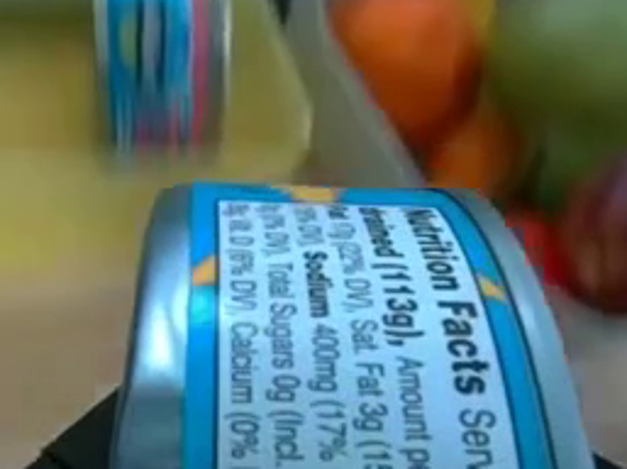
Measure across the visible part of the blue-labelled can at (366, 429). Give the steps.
Physical size ≈ 3.7 cm
Endpoints: (123, 429), (581, 429)
Apparent size = 581 − 123 = 458 px
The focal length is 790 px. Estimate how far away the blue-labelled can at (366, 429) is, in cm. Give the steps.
Depth = focal length × physical size / apparent size = 790 × 3.7 / 458 = 6.4 cm
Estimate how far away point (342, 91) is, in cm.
30.1
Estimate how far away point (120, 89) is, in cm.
26.0
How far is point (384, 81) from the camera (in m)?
0.308
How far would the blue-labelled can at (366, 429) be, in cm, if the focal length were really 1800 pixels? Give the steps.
Depth = focal length × physical size / apparent size = 1800 × 3.7 / 458 = 14.5 cm
